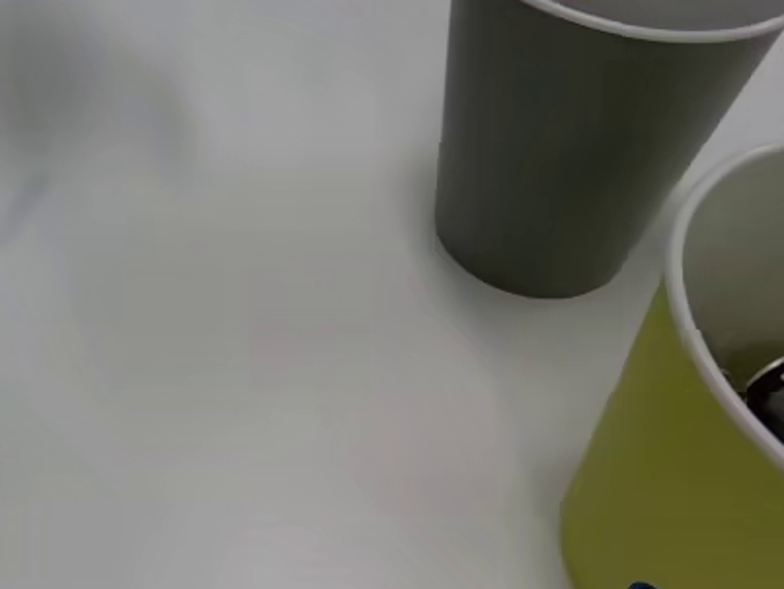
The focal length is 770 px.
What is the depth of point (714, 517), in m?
0.293
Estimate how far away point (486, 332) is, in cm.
55.0
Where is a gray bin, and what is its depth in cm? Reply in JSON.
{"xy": [556, 160], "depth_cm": 45.3}
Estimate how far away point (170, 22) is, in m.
0.725
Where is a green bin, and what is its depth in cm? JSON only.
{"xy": [656, 488], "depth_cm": 32.1}
